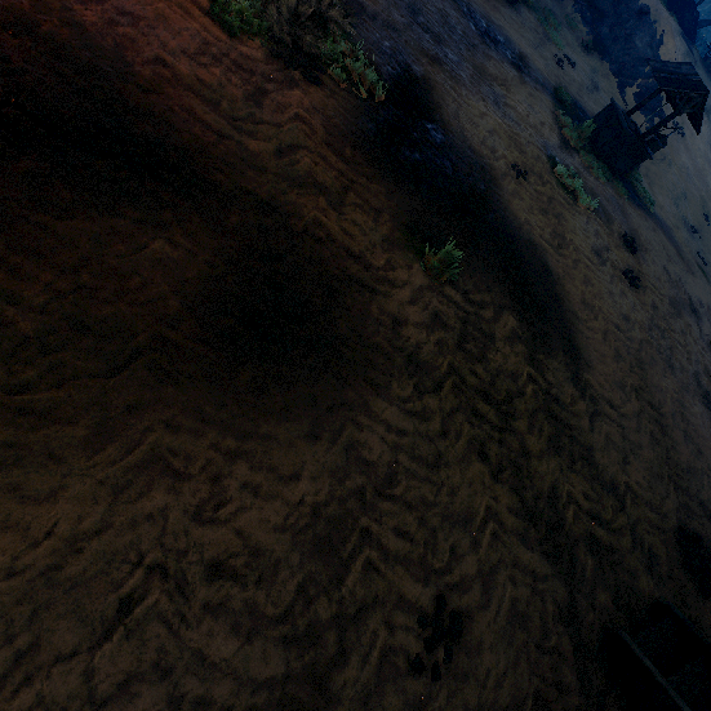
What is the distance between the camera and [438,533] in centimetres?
338

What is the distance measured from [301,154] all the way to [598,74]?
18.6 metres

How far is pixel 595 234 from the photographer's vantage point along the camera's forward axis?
867 centimetres

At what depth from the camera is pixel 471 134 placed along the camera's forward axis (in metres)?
6.95

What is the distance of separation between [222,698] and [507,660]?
7.55 ft

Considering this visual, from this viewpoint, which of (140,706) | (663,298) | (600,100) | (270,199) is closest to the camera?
(140,706)

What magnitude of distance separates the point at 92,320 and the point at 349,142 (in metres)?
3.60

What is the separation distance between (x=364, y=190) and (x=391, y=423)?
267cm

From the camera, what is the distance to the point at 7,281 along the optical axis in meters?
2.33

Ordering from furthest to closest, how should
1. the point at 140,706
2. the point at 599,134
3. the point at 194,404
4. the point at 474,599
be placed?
1. the point at 599,134
2. the point at 474,599
3. the point at 194,404
4. the point at 140,706

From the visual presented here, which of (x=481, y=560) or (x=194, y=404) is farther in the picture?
(x=481, y=560)

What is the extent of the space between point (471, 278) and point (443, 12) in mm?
7312

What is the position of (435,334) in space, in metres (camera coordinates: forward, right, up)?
(4.36, 0.83, 0.22)

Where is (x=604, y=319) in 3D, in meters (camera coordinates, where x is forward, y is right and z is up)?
(7.20, 4.22, 0.61)

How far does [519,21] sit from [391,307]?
530 inches

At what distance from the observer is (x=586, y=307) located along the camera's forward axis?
697cm

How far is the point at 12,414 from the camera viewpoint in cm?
212

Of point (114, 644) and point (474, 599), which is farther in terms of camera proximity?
point (474, 599)

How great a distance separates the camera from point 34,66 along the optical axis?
2.96m

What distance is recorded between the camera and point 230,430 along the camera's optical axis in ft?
8.95

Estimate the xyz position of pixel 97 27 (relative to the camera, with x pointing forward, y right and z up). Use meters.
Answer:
(3.43, -2.20, 2.78)

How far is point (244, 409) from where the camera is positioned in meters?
2.83

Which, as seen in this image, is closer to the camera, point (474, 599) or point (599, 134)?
point (474, 599)
